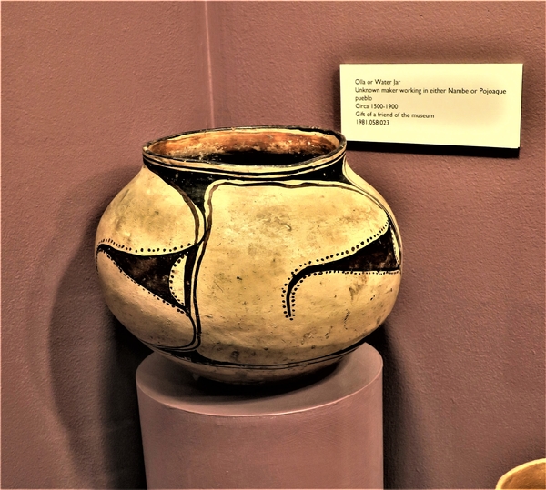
Tell me the width of the pottery vessel at column 248, row 252 in the real world. Use a full sentence. Answer: The width across the pottery vessel at column 248, row 252 works out to 25.5 cm.
What's the span of the museum label card at column 432, row 104 along its longest direction? Use a full sentence. Answer: Tip to tip, the museum label card at column 432, row 104 measures about 17.1 cm.
Measure the straight-line distance from the pottery vessel at column 248, row 252 to the museum label card at column 432, row 104. Use a full sentence. Answer: Between the pottery vessel at column 248, row 252 and the museum label card at column 432, row 104, the distance is 27.9 cm.
